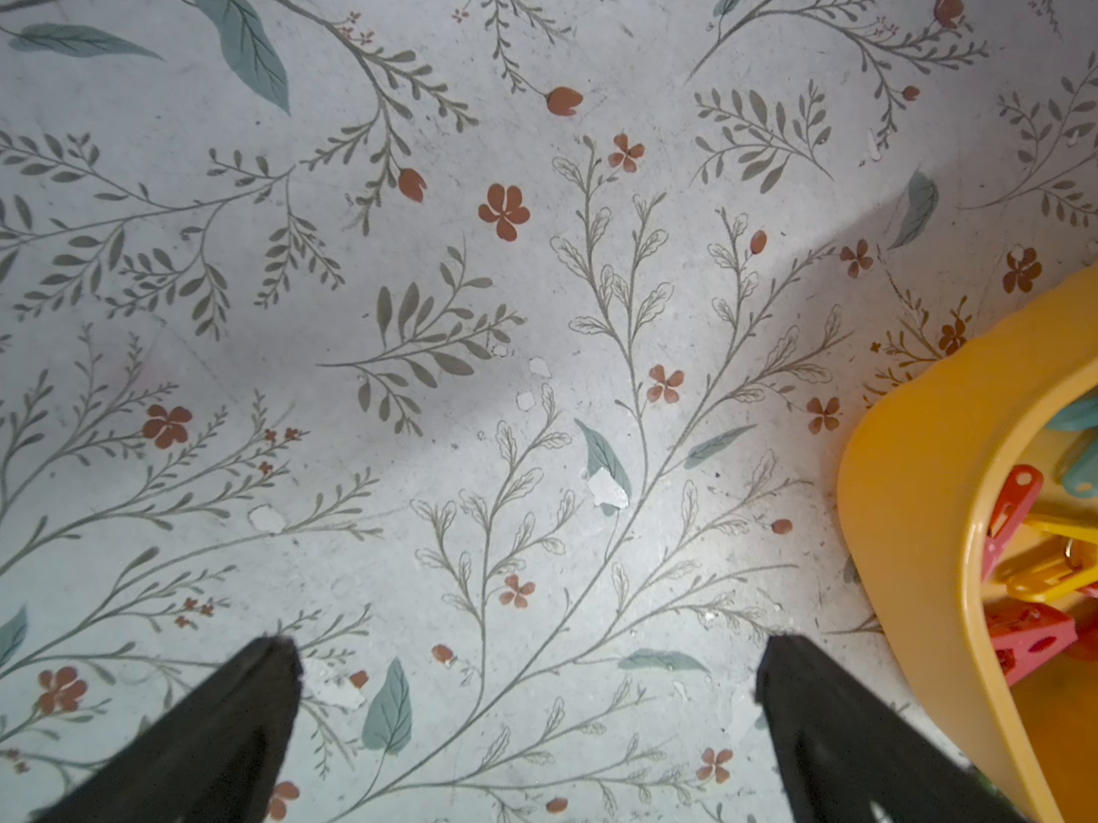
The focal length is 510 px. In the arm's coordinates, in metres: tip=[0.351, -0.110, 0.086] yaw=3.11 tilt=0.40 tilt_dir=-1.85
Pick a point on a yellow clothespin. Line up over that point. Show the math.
Yellow clothespin: pixel (1088, 552)
Where the gripper would land: (528, 510)
Error right in the picture ≈ 0.205 m
Error up in the picture ≈ -0.019 m
Picture right, in the arm's axes = (cos(yaw), sin(yaw)) = (cos(3.11), sin(3.11)) = (-1.000, 0.032)
Picture up, in the arm's axes = (-sin(yaw), cos(yaw)) = (-0.032, -1.000)
Move = error right * picture right + error up * picture up = 0.205 * (-1.000, 0.032) + (-0.019) * (-0.032, -1.000) = (-0.204, 0.026) m
Goal = tip + move = (0.351, -0.110) + (-0.204, 0.026) = (0.147, -0.084) m
Length of the move = sqrt((-0.204)^2 + 0.026^2) = 0.206 m
Lined up already (within 0.02 m)? 0.206 >= 0.02, so no
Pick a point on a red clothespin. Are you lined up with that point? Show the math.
Red clothespin: pixel (1033, 631)
Where the gripper would land: (528, 510)
Error right in the picture ≈ 0.184 m
Error up in the picture ≈ -0.045 m
Picture right, in the arm's axes = (cos(yaw), sin(yaw)) = (cos(3.11), sin(3.11)) = (-1.000, 0.032)
Picture up, in the arm's axes = (-sin(yaw), cos(yaw)) = (-0.032, -1.000)
Move = error right * picture right + error up * picture up = 0.184 * (-1.000, 0.032) + (-0.045) * (-0.032, -1.000) = (-0.183, 0.051) m
Goal = tip + move = (0.351, -0.110) + (-0.183, 0.051) = (0.168, -0.059) m
Length of the move = sqrt((-0.183)^2 + 0.051^2) = 0.190 m
Lined up (within 0.02 m)? 0.190 >= 0.02, so no
